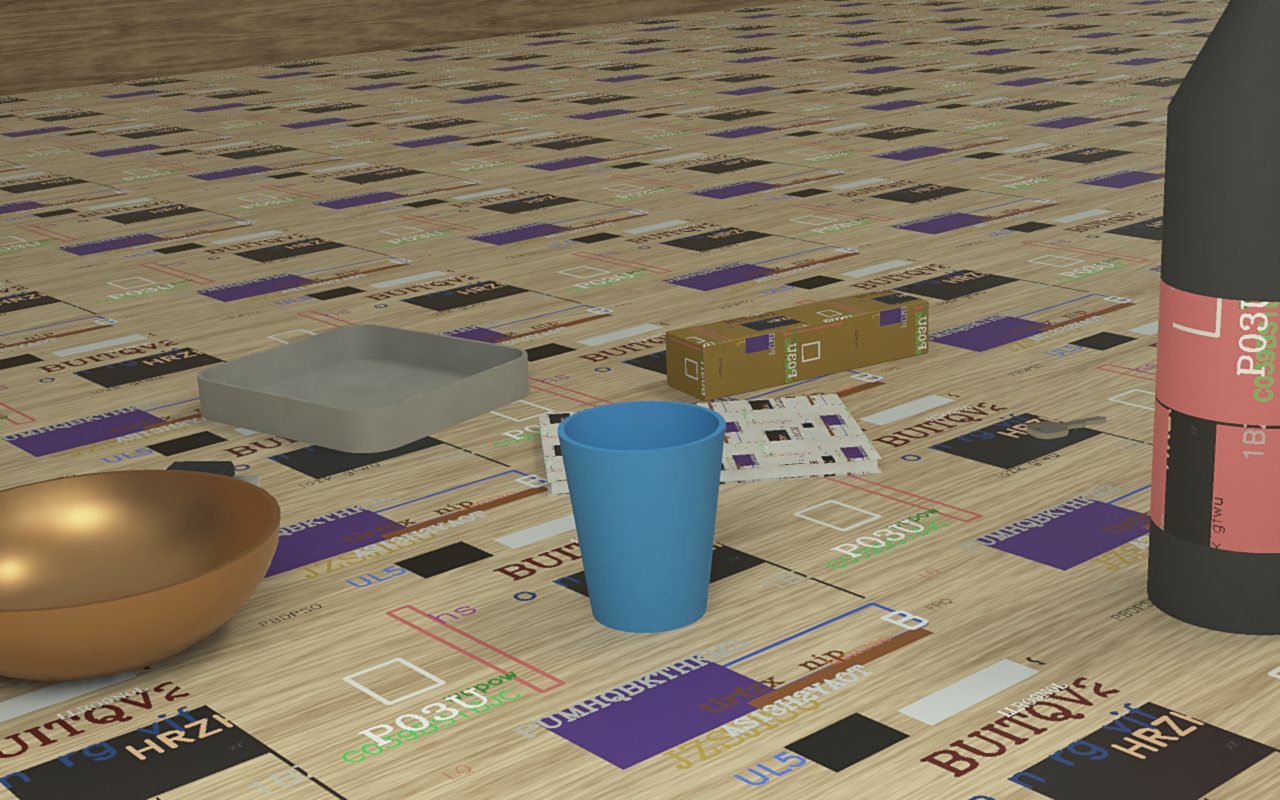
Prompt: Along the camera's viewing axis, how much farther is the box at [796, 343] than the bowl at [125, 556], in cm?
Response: about 30.4 cm

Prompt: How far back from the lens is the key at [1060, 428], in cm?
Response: about 110.6 cm

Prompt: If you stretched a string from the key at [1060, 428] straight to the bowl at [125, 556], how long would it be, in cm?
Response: about 55.2 cm

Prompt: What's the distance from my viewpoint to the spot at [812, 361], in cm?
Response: about 124.0 cm

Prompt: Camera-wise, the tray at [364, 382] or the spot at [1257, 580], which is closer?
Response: the spot at [1257, 580]

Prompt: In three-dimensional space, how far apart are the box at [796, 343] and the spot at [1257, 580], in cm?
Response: about 46.5 cm

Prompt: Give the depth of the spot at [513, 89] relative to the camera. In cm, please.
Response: about 284.1 cm

